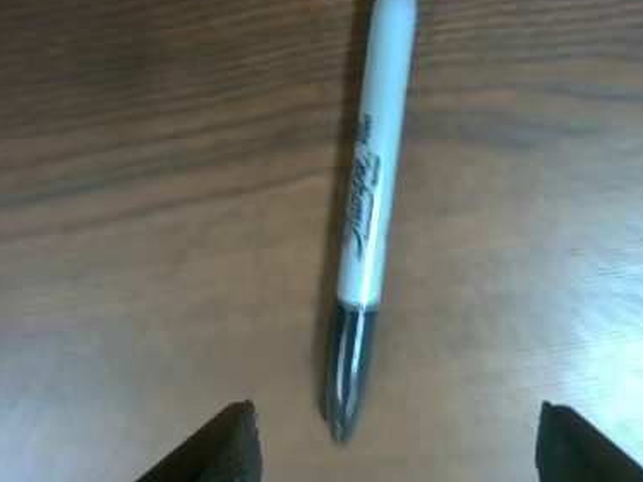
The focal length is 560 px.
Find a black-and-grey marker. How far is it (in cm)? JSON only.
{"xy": [396, 2], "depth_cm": 13.5}
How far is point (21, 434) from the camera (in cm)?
18.4
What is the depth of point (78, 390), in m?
0.179
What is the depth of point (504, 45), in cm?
14.7
